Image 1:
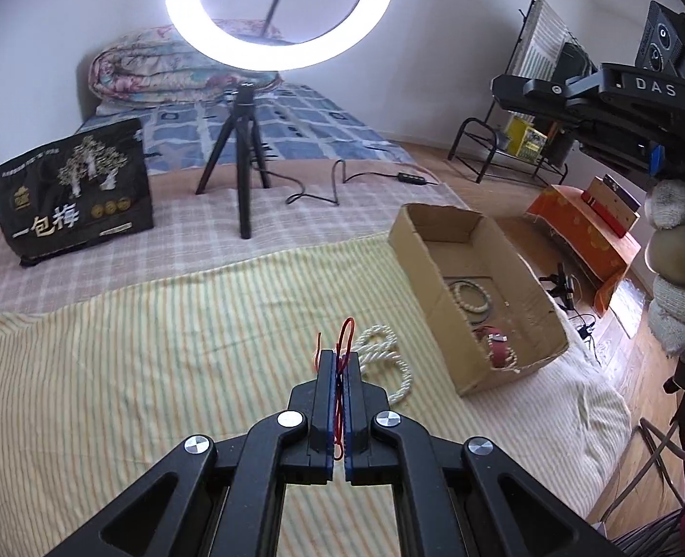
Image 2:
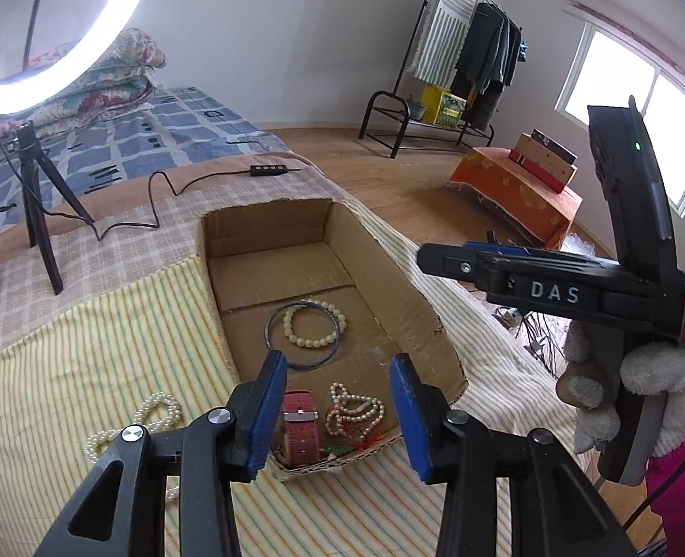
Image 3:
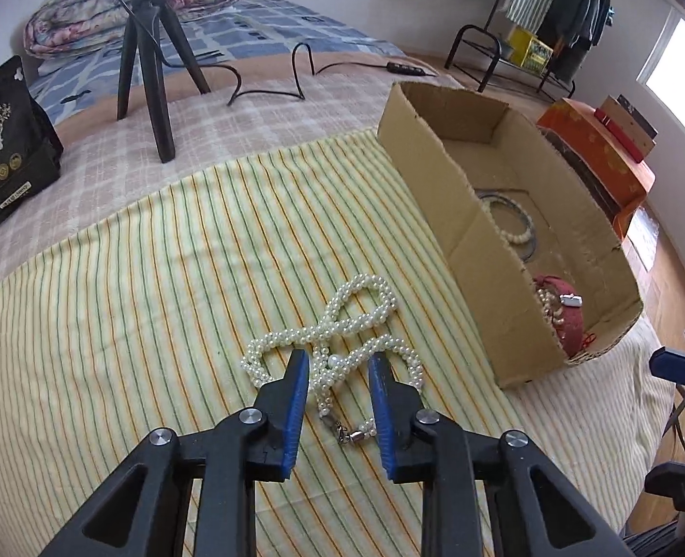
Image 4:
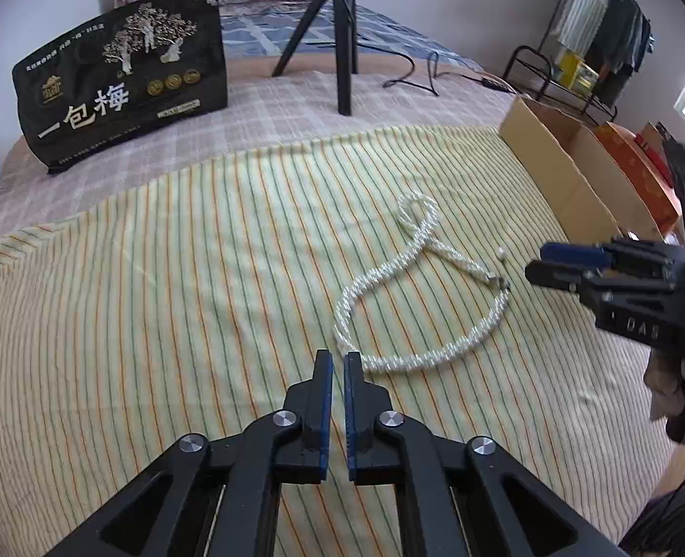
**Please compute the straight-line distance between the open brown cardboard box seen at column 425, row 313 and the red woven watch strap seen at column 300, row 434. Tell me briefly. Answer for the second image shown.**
I'd say 160 mm.

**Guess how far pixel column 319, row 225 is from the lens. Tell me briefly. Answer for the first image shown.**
Approximately 428 mm.

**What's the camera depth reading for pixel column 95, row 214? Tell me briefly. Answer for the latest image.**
172 mm, roughly.

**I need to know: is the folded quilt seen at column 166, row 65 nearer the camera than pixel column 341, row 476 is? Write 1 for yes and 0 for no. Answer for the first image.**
0

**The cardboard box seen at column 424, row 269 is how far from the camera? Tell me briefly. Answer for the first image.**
Roughly 339 mm from the viewpoint.

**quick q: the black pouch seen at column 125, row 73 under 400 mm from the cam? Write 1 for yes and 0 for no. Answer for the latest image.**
1

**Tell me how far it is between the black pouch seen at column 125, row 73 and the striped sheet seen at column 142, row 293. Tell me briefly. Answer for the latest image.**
Looks like 232 mm.

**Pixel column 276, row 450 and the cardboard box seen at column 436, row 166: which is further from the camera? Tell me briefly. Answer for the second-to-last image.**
I think the cardboard box seen at column 436, row 166.

